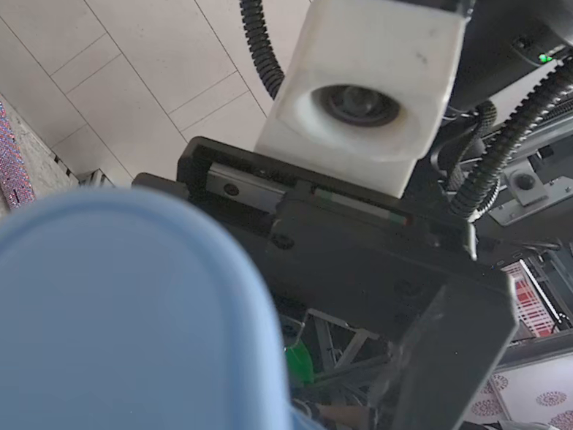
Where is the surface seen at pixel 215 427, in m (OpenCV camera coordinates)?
(-0.010, 0.025, 0.064)

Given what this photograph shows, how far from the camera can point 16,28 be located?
0.631 metres

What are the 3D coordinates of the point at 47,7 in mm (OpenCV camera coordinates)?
(-341, -280, 623)

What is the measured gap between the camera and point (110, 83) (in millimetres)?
712

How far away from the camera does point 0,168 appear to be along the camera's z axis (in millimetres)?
555

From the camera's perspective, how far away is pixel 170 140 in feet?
2.613

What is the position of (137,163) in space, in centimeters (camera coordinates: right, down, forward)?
(-25.8, -8.2, 80.9)

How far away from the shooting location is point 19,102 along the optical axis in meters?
0.696

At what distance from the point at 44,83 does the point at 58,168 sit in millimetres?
129

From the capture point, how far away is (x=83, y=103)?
2.371ft

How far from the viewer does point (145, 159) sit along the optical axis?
2.649 ft

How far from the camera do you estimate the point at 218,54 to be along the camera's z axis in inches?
28.31

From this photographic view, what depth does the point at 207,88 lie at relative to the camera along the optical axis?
0.752 meters
